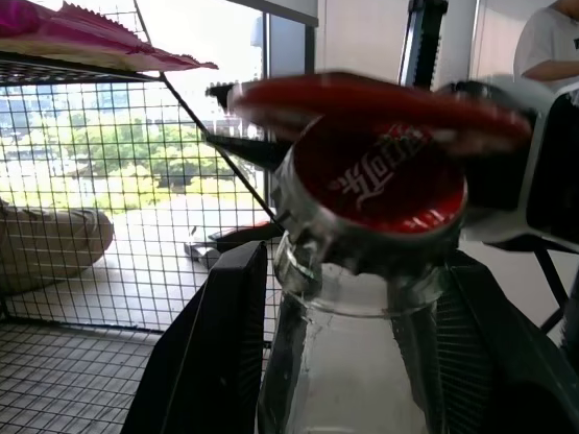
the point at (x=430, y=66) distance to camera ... 14.6 cm
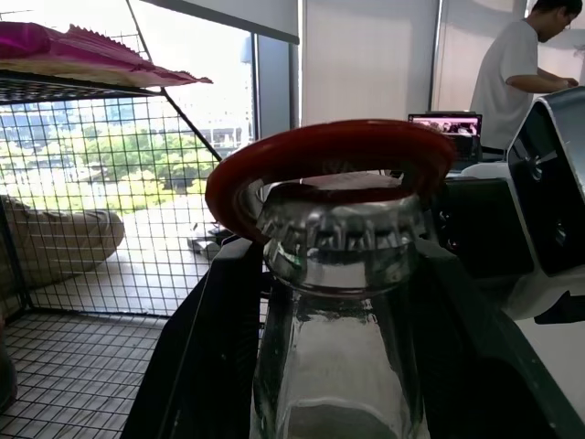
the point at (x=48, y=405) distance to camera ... 24.1 cm
